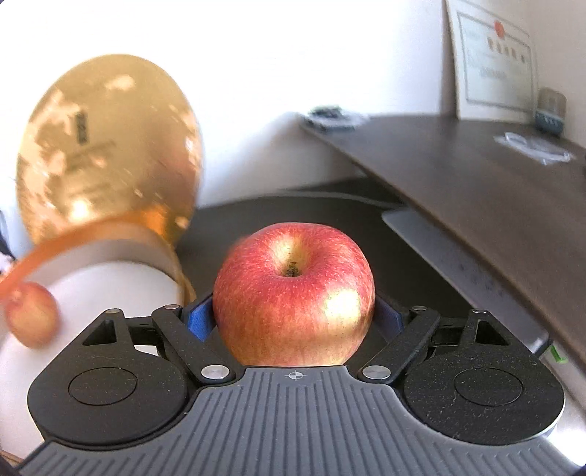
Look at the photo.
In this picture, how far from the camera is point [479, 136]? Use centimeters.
37.5 centimetres
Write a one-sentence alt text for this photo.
A robot gripper holds a red and yellow apple above a dark surface, with a white bowl-like container on the left.
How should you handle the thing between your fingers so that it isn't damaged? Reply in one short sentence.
Hold the apple with a gentle but steady grip so it doesn't bruise or slip.
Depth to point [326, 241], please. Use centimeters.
11.4 centimetres
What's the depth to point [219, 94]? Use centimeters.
40.8 centimetres
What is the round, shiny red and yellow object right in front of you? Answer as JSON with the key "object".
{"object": "apple"}
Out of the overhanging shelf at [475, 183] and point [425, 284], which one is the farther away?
Point [425, 284]
